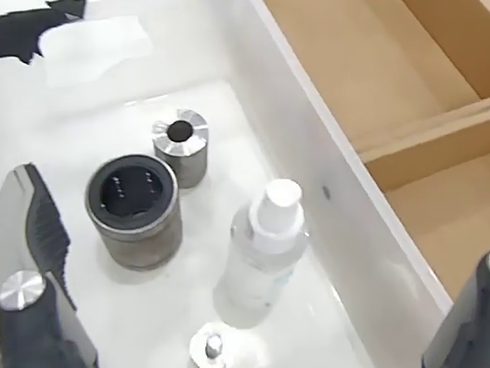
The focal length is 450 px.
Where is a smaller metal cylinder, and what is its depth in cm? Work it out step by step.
Location: (180, 148)
Endpoints: (180, 111), (180, 187)
Apparent span = 187 - 111 = 76 px
Actual span: about 5.4 cm
Distance from the camera = focal length * actual span / apparent span = 450 * 5.4 / 76 = 32.0 cm
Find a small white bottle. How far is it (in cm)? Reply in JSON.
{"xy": [264, 249], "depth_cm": 21.0}
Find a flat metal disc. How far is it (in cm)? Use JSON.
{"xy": [209, 348], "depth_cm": 23.4}
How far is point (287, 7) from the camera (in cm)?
44.8
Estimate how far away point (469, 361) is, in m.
0.071
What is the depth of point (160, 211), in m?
0.247
